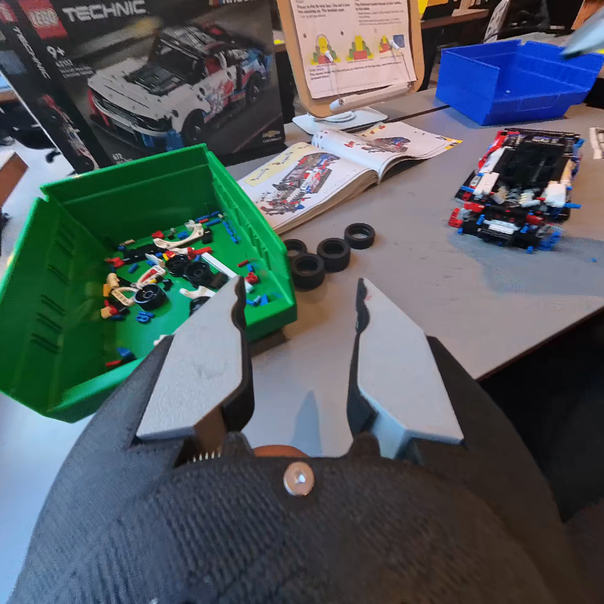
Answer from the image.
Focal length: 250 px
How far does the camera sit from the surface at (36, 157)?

approx. 1870 mm

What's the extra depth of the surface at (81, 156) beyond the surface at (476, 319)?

approx. 237 mm

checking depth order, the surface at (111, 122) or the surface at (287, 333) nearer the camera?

the surface at (287, 333)

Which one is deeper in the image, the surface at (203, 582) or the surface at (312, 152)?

the surface at (312, 152)

